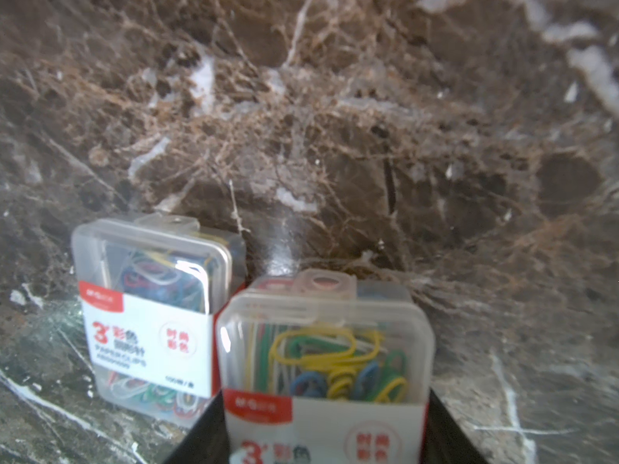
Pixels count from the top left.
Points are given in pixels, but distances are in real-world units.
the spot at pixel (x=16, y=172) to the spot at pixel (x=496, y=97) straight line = 182 mm
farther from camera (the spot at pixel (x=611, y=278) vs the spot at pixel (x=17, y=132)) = the spot at pixel (x=17, y=132)
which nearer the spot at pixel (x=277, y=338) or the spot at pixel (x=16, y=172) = the spot at pixel (x=277, y=338)
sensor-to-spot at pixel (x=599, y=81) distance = 63 mm
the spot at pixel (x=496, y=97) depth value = 69 mm
